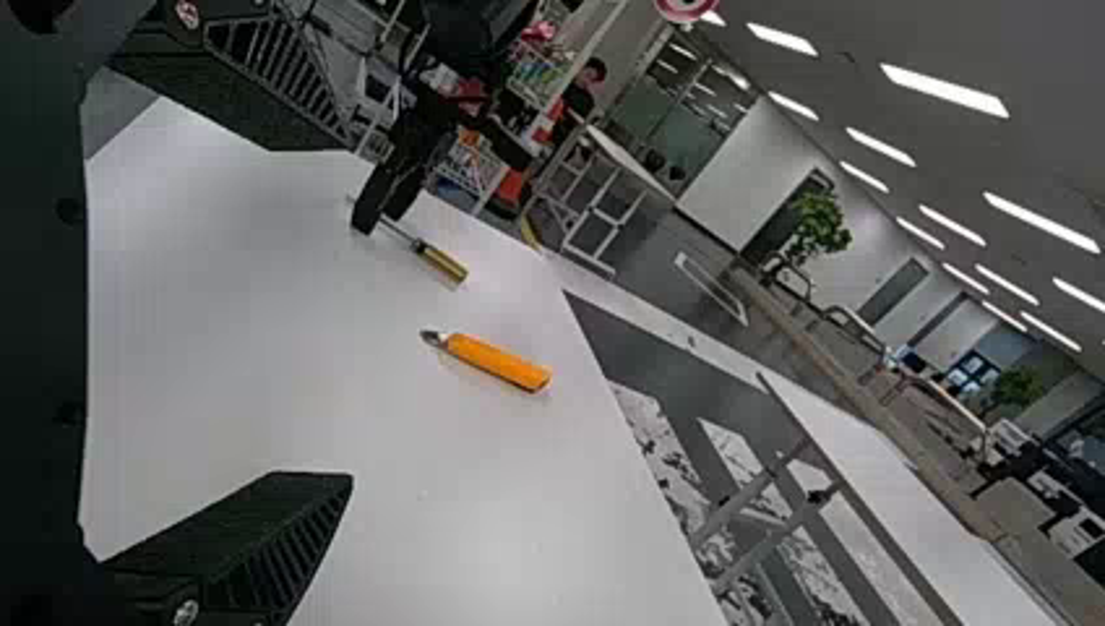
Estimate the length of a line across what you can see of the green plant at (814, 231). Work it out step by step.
True size ≈ 78.6 cm
Endpoints: (802, 197), (822, 254)
Size in the image = √((822 − 802)² + (254 − 197)²) = 60 px
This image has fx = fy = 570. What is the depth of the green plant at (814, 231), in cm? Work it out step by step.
Distance = focal length × true size ÷ size in the image = 570 × 78.6 ÷ 60 = 746.7 cm
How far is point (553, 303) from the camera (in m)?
0.886
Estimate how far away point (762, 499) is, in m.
2.715
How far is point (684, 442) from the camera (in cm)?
266.2
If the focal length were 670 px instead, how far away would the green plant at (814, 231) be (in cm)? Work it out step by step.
Distance = focal length × true size ÷ size in the image = 670 × 78.6 ÷ 60 = 877.7 cm
